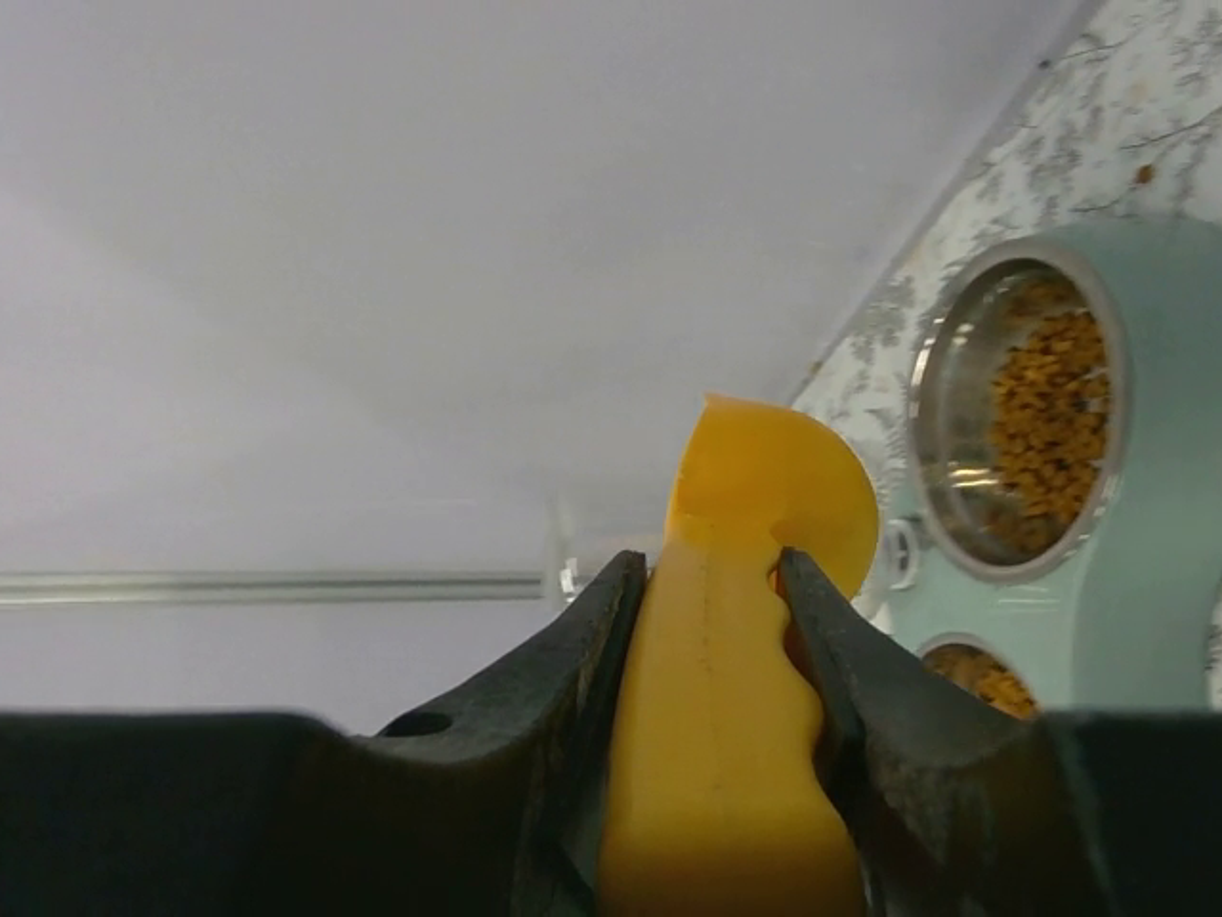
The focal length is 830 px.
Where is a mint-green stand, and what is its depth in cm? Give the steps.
Position in the image: (1098, 629)
Edge pixels: (1031, 690), (1209, 226)
Span in the image = √((1209 − 1031)² + (690 − 226)²) = 497 px
Physical span ≈ 17.8 cm
Distance from the camera = focal length × physical span / span in the image = 830 × 17.8 / 497 = 29.7 cm
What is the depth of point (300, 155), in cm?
41.5
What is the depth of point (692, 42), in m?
0.38
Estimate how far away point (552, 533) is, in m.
0.33
